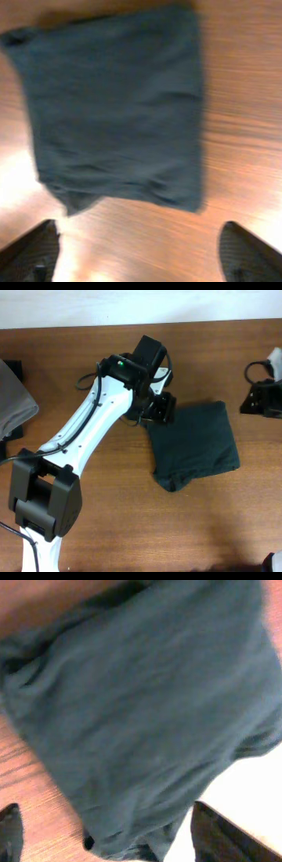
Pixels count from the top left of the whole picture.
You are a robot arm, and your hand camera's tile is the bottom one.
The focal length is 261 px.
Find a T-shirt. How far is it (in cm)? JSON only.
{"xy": [141, 717], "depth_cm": 18.7}
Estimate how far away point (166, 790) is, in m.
0.209
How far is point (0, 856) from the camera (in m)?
0.078
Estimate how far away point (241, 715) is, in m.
0.199
